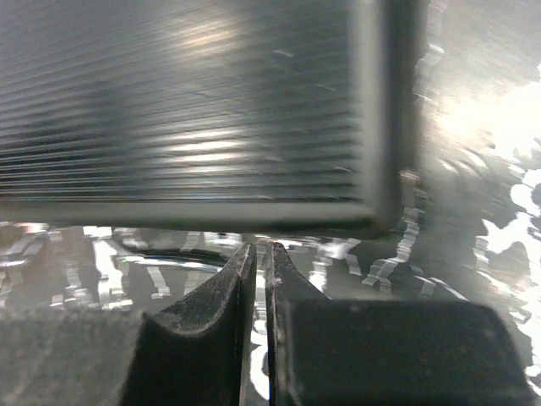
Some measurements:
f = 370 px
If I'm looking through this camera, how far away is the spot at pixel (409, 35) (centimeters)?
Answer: About 15.4 centimeters.
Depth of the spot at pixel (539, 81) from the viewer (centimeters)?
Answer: About 13.6 centimeters.
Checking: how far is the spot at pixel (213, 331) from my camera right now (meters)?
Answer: About 0.067 meters.
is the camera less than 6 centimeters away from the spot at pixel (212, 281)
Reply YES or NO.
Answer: NO.
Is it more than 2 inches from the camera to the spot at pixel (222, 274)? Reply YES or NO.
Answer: YES.
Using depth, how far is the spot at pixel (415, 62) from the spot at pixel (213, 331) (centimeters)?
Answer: About 14.0 centimeters.
